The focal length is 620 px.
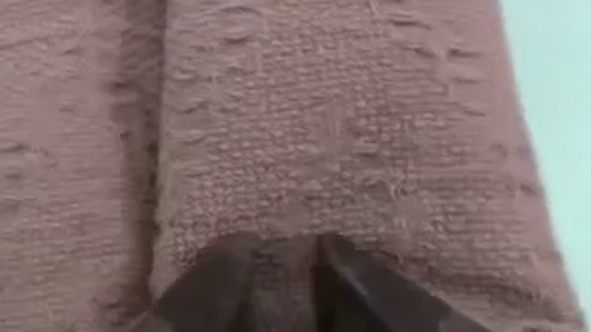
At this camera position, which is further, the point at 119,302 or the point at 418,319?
the point at 119,302

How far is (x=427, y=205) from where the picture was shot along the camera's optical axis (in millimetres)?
111

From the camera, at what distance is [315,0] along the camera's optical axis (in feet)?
0.419

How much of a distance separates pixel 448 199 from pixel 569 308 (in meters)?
0.025

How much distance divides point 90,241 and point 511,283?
0.250ft

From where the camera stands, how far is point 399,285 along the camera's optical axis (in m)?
0.085

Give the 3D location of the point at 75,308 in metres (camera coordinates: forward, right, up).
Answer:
(0.112, -0.041, -0.027)

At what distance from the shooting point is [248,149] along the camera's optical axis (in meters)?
0.114

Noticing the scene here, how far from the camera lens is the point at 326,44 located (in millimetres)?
124

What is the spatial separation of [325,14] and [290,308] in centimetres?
6.0

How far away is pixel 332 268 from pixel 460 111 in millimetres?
45

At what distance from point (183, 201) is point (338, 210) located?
28mm

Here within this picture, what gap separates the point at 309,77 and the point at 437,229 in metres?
0.037

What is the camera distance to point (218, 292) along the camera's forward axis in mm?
80

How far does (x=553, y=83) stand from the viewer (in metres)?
0.170

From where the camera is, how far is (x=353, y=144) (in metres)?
0.116

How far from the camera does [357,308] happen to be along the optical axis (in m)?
0.081

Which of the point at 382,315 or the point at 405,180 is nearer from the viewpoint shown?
the point at 382,315

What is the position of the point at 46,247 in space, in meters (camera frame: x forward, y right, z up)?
(0.115, -0.048, -0.016)

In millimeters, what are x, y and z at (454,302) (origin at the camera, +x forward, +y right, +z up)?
(106, 26, -23)
